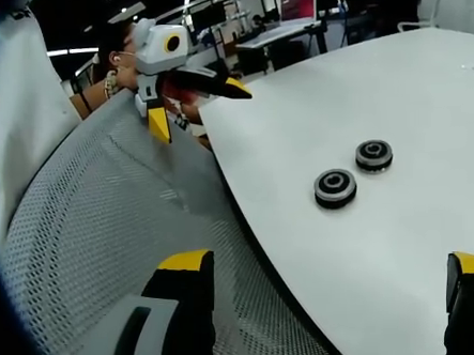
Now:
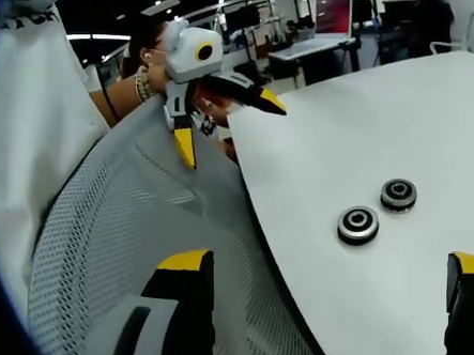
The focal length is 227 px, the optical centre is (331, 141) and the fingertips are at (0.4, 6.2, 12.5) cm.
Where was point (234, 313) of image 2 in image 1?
[223, 300]
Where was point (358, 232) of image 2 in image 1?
[336, 194]
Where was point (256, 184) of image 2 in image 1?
[229, 164]
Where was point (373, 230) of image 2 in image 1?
[351, 192]
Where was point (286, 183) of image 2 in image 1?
[258, 160]
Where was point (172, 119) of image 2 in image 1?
[145, 103]
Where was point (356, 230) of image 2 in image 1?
[333, 192]
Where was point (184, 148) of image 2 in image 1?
[159, 124]
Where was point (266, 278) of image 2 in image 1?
[250, 259]
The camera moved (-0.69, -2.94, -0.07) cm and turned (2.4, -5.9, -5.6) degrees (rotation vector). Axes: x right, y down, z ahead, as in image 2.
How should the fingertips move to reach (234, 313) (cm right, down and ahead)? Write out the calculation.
Same point in image 1: (223, 300)
Lens distortion: too large to triangulate
Depth ≈ 13.4 cm
Right of the camera ≈ -8.0 cm
Down from the camera ≈ 14.3 cm
Offset = (right, down, depth) − fingertips = (-8.0, 14.3, 13.4) − (0.4, 6.2, 12.5) = (-8.4, 8.1, 0.9) cm
Would the fingertips close on that exact spot? no
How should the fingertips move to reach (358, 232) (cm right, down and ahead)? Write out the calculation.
Same point in image 1: (336, 194)
Lens distortion: too large to triangulate
Depth ≈ 21.0 cm
Right of the camera ≈ 2.7 cm
Down from the camera ≈ 9.0 cm
Offset = (right, down, depth) − fingertips = (2.7, 9.0, 21.0) − (0.4, 6.2, 12.5) = (2.3, 2.8, 8.5) cm
Would the fingertips close on that exact spot? no
